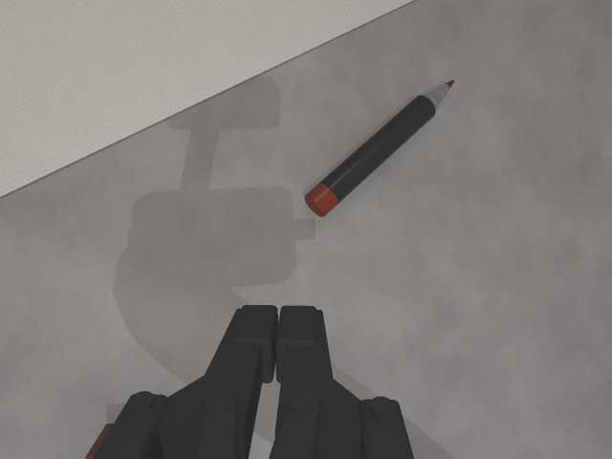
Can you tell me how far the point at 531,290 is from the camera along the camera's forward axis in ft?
0.94

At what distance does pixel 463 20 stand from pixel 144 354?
31.7 cm

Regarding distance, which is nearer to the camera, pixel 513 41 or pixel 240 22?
pixel 513 41

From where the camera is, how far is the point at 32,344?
0.21 m

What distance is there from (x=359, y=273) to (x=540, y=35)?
0.789 ft

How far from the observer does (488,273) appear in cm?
27.7

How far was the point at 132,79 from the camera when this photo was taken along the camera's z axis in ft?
2.88

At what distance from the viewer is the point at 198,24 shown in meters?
0.92

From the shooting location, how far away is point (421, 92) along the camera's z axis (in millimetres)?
274

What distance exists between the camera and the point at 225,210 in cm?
23.7

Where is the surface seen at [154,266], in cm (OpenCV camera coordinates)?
(-8.9, 2.2, 22.5)

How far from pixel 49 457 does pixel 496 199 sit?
12.76 inches

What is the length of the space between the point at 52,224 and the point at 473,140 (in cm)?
28.1

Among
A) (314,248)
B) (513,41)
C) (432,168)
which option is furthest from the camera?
(513,41)

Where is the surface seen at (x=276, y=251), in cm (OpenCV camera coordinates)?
(-1.8, 1.4, 24.2)

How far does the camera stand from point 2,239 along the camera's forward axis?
8.19 inches

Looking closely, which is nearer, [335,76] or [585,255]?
[335,76]

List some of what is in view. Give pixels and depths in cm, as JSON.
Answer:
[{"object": "marker", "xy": [374, 151], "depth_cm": 24.2}]
